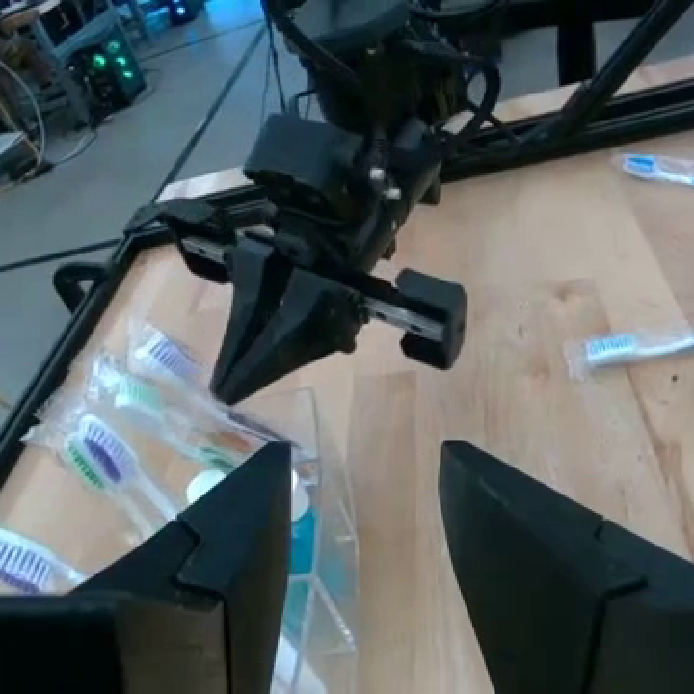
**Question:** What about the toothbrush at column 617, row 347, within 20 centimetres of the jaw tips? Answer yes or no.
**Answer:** No.

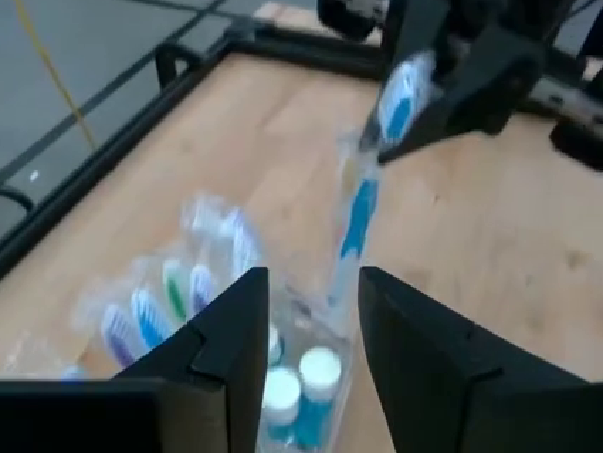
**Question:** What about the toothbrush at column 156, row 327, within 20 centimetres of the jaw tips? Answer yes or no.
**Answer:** Yes.

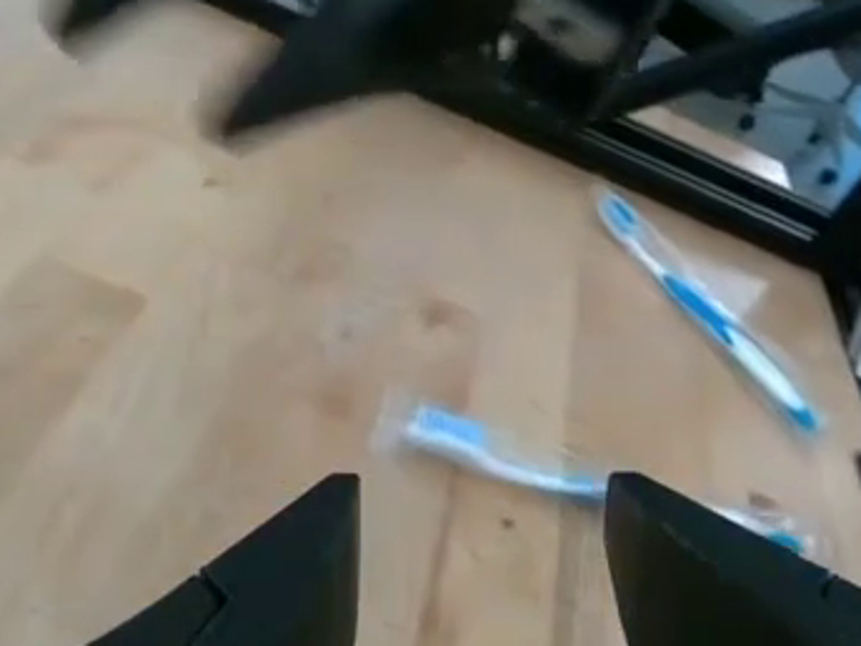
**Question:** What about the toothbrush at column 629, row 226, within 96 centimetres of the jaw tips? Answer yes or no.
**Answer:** Yes.

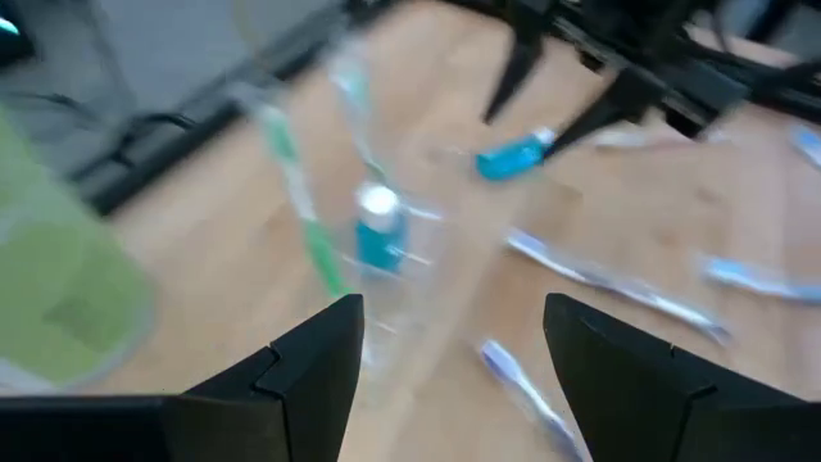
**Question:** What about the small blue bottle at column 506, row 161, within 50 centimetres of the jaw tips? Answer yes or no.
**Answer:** Yes.

